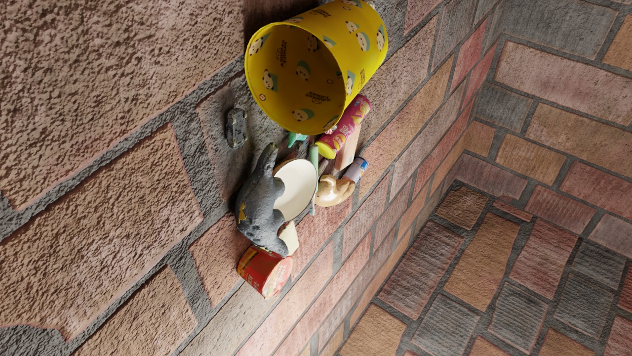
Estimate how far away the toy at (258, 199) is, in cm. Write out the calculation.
Edges: (270, 142), (276, 253)
Real size across the view ≈ 27.3 cm
Size in the image = √((276 − 270)² + (253 − 142)²) = 111 px
Focal length ≈ 450 px
Distance = focal length × real size ÷ size in the image = 450 × 27.3 ÷ 111 = 110.7 cm
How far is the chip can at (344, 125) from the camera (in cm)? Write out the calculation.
Edges: (365, 96), (321, 155)
Real size across the view ≈ 21.8 cm
Size in the image = √((365 − 321)² + (155 − 96)²) = 74 px
Distance = focal length × real size ÷ size in the image = 450 × 21.8 ÷ 74 = 132.6 cm
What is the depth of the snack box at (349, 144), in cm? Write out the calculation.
Edges: (361, 123), (335, 169)
Real size across the view ≈ 17.6 cm
Size in the image = √((361 − 335)² + (169 − 123)²) = 53 px
Distance = focal length × real size ÷ size in the image = 450 × 17.6 ÷ 53 = 149.4 cm
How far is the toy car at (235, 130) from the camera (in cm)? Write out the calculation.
Edges: (236, 107), (235, 148)
Real size across the view ≈ 8.6 cm
Size in the image = √((236 − 235)² + (148 − 107)²) = 41 px
Distance = focal length × real size ÷ size in the image = 450 × 8.6 ÷ 41 = 94.4 cm
